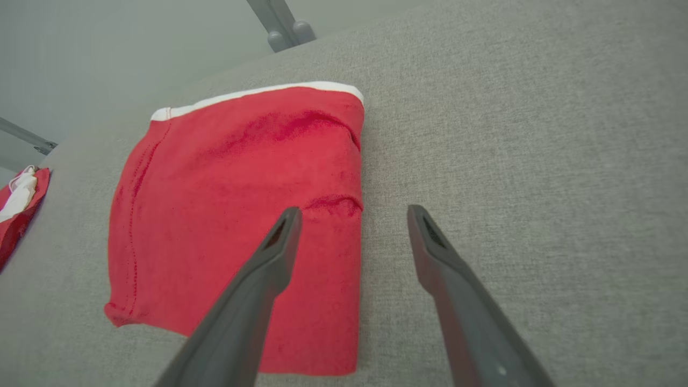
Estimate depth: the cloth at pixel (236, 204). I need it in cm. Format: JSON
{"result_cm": 15.6}
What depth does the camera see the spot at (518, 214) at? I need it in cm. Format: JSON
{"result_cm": 14.0}
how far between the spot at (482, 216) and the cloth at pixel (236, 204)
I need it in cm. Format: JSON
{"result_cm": 14.0}
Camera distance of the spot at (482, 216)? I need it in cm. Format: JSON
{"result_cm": 14.5}
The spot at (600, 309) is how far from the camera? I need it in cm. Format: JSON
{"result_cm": 11.3}
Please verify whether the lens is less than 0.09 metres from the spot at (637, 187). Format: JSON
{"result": false}
